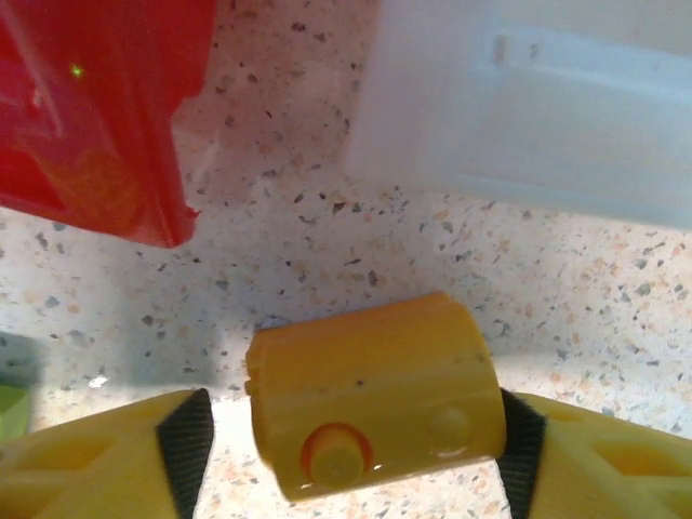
Question: If you measured from the camera, would pixel (623, 383) or the orange brick located at (373, 400) be closer? Return JSON.
Answer: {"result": "orange brick located at (373, 400)"}

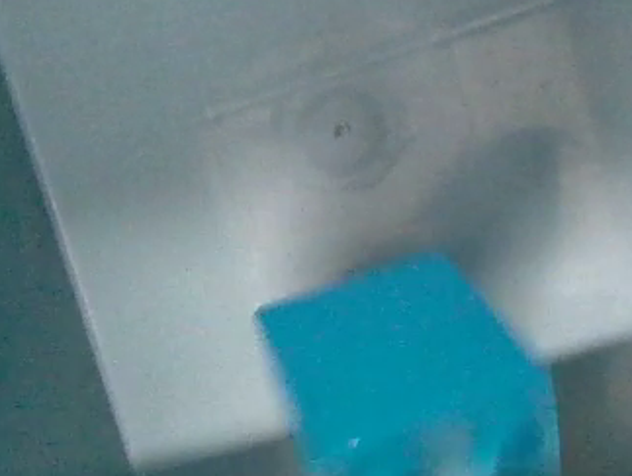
Question: If you measured from the camera, would the blurred blue lego located at (411, 400) or the bin floor located at (349, 36) be closer? Return JSON.
Answer: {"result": "blurred blue lego"}

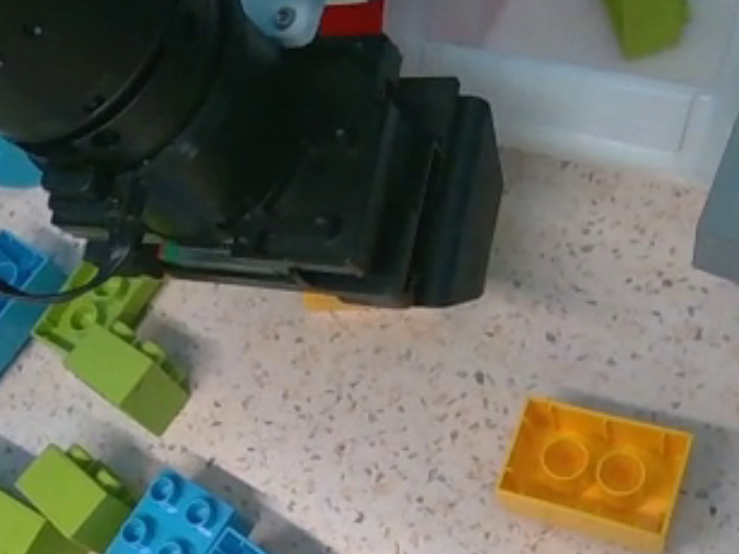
Question: If you measured from the camera, would pixel (405, 119) or the white bin located at (574, 71) be closer? Return JSON.
Answer: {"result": "pixel (405, 119)"}

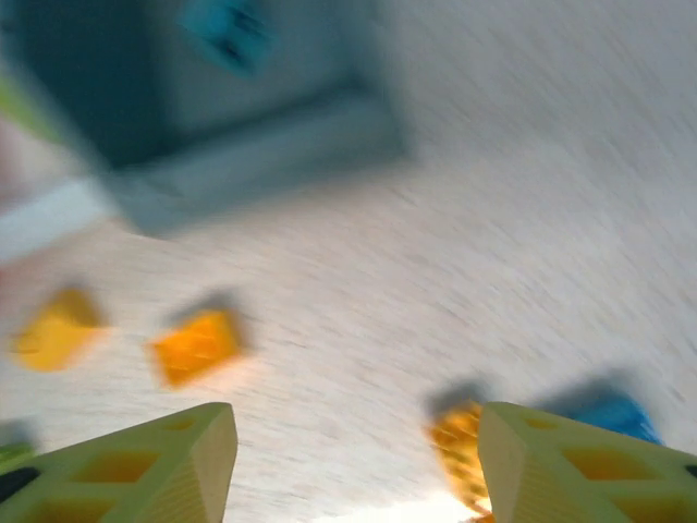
Question: If you measured from the camera, would the grey bin located at (251, 142) or pixel (45, 445) be closer? Return JSON.
Answer: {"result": "grey bin located at (251, 142)"}

